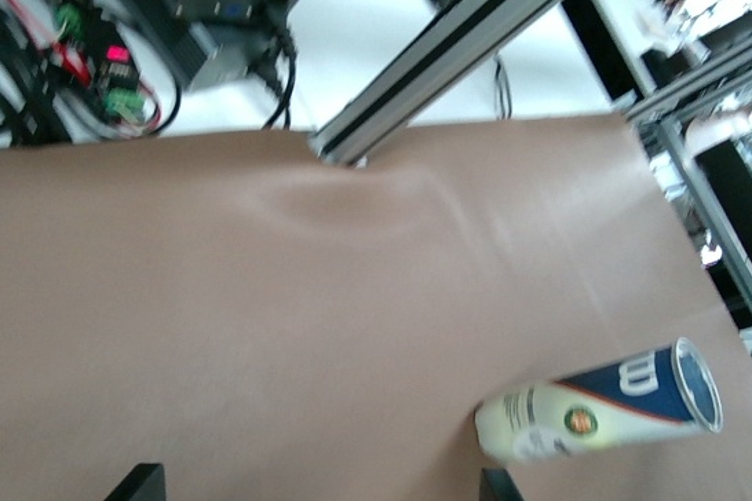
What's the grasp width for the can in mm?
I'd say 69 millimeters.

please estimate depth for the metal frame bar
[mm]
I'd say 422 millimeters.

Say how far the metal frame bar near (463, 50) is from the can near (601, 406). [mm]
About 319 millimeters apart.

